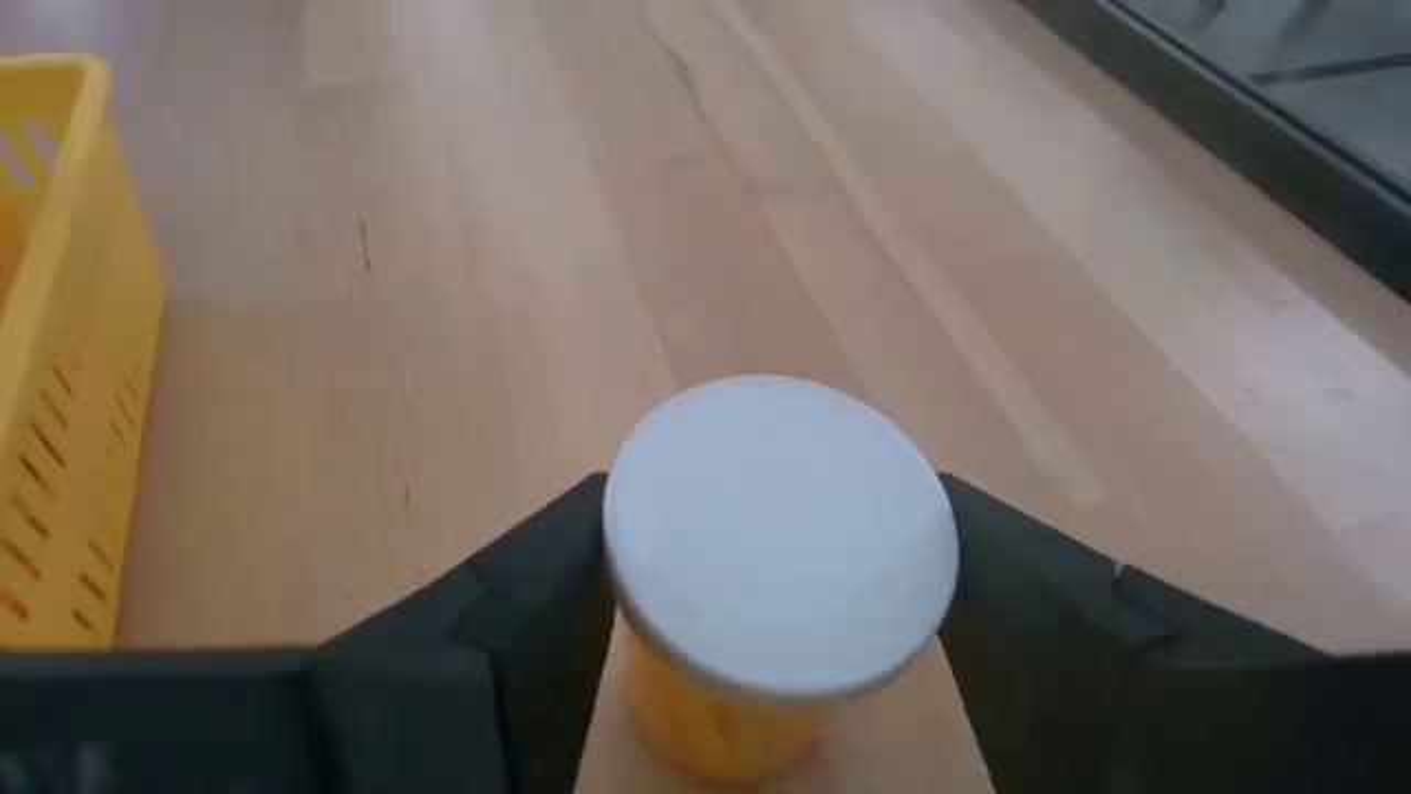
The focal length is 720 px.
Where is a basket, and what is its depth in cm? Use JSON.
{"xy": [80, 272], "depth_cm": 12.8}
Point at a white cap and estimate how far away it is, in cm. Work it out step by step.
Pixel: (781, 521)
Edges: (607, 537), (955, 537)
Apparent size = 955 − 607 = 348 px
Real size ≈ 4.2 cm
Distance from the camera = focal length × real size / apparent size = 720 × 4.2 / 348 = 8.7 cm
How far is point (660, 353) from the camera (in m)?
0.191
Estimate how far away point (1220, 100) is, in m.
0.276
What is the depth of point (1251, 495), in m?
0.176
